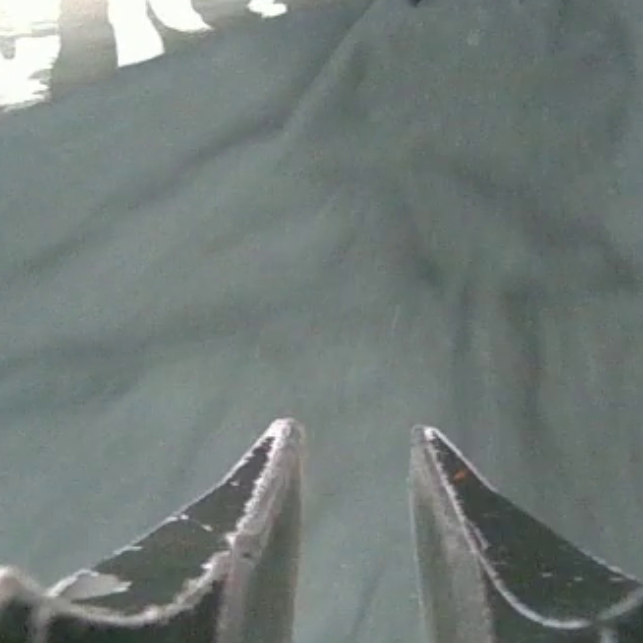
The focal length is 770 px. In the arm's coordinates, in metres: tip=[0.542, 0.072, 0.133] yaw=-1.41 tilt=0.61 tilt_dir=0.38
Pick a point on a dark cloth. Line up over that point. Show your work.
Dark cloth: pixel (474, 203)
Where the gripper would land: (410, 304)
Error right in the image ≈ 0.021 m
Error up in the image ≈ 0.034 m
Image right, in the arm's axes = (cos(yaw), sin(yaw)) = (cos(-1.41), sin(-1.41)) = (0.160, -0.987)
Image up, in the arm's axes = (-sin(yaw), cos(yaw)) = (0.987, 0.160)
Move = error right × image right + error up × image up = 0.021 × (0.160, -0.987) + 0.034 × (0.987, 0.160) = (0.037, -0.015) m
Target = tip + move = (0.542, 0.072) + (0.037, -0.015) = (0.579, 0.057) m
Distance to move = √(0.037² + (-0.015)²) = 0.040 m
Lined up already (within 0.02 m)? 0.040 ≥ 0.02, so no
